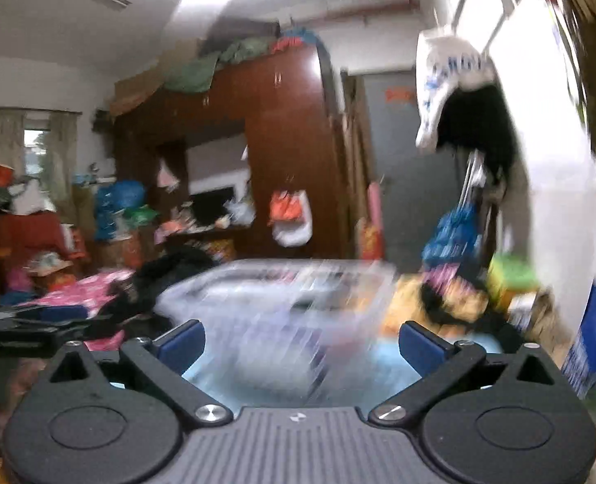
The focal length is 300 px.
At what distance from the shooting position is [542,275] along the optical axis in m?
0.886

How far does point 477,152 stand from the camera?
3.955 feet

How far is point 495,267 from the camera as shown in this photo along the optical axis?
1073 millimetres

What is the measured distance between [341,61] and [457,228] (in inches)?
88.07

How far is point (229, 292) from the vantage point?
38.3cm

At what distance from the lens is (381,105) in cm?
252.5

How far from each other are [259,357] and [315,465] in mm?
315

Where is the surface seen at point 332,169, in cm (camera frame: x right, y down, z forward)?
(28.9, -60.5, 249.2)

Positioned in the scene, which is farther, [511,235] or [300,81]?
[300,81]

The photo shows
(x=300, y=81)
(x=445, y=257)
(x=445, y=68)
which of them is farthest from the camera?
(x=300, y=81)

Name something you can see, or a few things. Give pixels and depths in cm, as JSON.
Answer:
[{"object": "basket", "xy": [273, 296], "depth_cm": 35.6}]

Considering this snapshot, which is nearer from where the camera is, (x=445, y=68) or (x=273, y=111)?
(x=445, y=68)

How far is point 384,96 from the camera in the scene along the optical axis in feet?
8.204

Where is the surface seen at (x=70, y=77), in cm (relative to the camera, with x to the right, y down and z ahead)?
(-299.0, -219.2, 272.5)

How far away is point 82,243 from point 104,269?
1.558 feet

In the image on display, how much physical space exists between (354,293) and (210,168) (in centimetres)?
336.3

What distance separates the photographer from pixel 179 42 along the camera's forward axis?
2.784 meters

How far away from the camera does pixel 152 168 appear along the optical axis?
3.091 meters
